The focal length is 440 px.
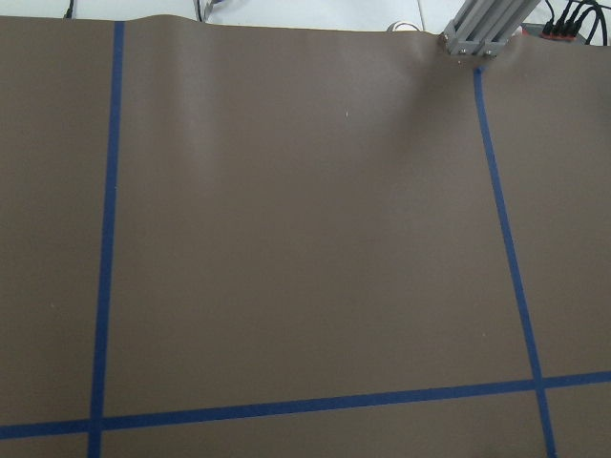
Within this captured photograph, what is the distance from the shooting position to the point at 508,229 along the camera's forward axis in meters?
0.459

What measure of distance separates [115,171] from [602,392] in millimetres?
513

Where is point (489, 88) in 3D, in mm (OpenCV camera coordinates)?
(209, -163, 504)

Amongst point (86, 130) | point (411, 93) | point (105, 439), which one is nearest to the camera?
point (105, 439)

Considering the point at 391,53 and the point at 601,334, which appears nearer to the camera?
the point at 601,334

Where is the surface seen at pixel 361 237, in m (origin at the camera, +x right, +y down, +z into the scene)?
(0.055, 0.006, 0.434)

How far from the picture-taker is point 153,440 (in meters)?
0.360

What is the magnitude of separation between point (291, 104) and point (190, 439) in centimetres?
32.9

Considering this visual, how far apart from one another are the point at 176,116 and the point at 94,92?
82 mm

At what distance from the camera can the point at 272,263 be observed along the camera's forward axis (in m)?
0.414

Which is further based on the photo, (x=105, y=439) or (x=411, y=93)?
(x=411, y=93)

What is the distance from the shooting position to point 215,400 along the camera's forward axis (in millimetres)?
375

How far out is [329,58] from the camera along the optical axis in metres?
0.485

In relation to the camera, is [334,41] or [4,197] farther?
[334,41]

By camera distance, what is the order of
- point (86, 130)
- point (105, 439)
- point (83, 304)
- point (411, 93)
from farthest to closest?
point (411, 93) > point (86, 130) > point (83, 304) > point (105, 439)

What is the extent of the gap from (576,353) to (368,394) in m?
0.214

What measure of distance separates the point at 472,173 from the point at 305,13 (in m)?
0.338

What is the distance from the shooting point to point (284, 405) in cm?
38.2

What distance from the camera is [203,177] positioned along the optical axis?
428 mm

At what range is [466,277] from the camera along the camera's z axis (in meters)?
0.438

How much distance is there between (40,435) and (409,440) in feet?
0.999

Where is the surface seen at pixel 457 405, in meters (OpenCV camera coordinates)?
(0.138, 0.159, 0.403)

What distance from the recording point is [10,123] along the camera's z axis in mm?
415
